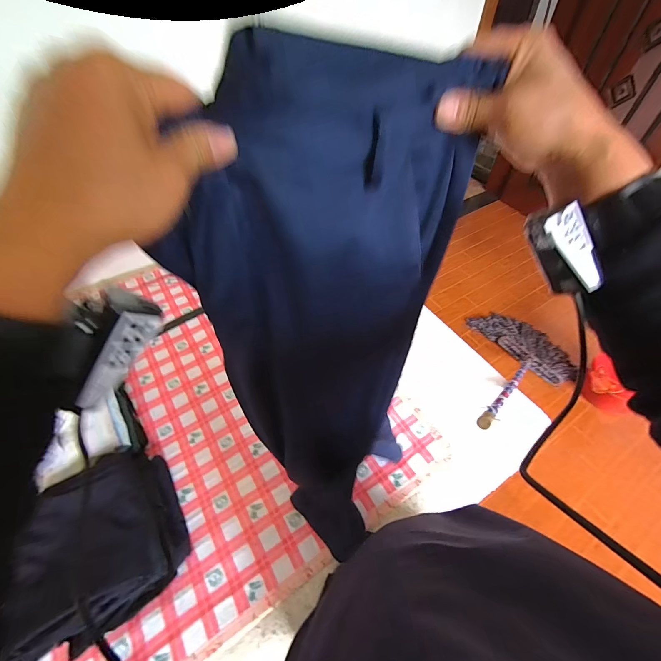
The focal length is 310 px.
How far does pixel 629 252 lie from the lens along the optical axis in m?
0.229

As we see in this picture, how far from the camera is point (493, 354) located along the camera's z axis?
157.8 centimetres

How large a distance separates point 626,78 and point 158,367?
105.05 inches

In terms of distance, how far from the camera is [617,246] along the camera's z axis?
0.764 ft

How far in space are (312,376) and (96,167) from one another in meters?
0.291

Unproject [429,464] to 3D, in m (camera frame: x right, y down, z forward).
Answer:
(0.258, 0.347, 0.813)

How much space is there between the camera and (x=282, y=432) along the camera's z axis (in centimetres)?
42.4

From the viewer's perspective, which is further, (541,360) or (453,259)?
(453,259)

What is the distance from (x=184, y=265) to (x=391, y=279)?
0.180 metres

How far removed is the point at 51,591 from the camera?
54.6 centimetres

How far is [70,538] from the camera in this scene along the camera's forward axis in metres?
0.592

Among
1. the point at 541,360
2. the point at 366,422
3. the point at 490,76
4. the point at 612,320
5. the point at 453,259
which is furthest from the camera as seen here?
the point at 453,259

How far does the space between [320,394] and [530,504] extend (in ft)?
3.963

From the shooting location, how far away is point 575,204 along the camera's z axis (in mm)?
219

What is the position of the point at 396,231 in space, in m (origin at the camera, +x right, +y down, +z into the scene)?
(0.056, -0.084, 0.266)

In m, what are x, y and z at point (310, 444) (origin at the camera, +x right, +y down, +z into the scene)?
(-0.030, 0.168, 0.462)

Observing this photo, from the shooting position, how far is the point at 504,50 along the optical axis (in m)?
0.221

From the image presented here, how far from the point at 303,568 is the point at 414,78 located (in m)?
0.841

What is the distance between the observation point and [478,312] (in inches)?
71.45

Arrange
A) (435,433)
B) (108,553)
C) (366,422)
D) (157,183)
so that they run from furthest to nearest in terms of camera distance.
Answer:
1. (435,433)
2. (108,553)
3. (366,422)
4. (157,183)

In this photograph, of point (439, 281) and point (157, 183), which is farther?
point (439, 281)

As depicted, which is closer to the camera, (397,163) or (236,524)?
(397,163)

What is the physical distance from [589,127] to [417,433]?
2.546ft
